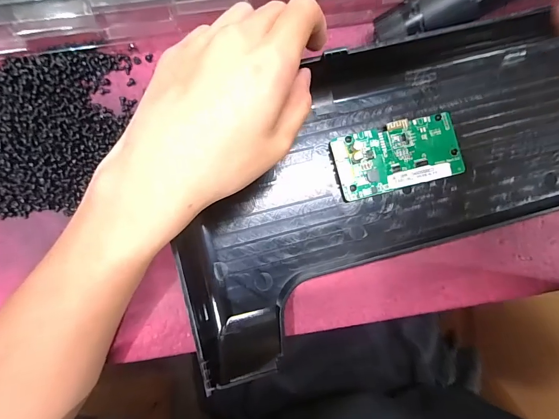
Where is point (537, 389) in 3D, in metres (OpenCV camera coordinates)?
(0.445, 0.312, 0.594)

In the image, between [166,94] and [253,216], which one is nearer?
[166,94]

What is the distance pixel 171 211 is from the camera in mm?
161

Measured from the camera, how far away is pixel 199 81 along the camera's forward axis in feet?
0.536

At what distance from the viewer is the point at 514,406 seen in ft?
2.097

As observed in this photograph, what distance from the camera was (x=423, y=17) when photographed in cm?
23.3

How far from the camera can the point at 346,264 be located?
252 mm

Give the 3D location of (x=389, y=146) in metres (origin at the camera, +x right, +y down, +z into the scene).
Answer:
(0.082, -0.047, 0.256)

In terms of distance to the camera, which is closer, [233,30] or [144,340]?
[233,30]

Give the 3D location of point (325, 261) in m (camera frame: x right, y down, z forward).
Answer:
(0.034, 0.038, 0.249)

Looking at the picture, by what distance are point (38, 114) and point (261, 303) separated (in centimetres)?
19.9

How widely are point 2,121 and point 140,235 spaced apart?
14.9 centimetres

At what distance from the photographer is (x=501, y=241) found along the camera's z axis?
26.7 cm

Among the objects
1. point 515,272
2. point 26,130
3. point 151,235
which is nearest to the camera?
point 151,235

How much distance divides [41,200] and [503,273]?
1.120ft

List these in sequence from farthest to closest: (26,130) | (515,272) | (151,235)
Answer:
(515,272), (26,130), (151,235)

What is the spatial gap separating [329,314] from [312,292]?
0.066 ft

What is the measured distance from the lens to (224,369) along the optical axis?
0.721ft

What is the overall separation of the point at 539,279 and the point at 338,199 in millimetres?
169

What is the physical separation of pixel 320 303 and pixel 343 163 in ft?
0.341

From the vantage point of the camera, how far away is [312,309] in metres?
0.251

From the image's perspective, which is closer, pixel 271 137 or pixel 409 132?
pixel 271 137

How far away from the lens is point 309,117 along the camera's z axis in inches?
10.18
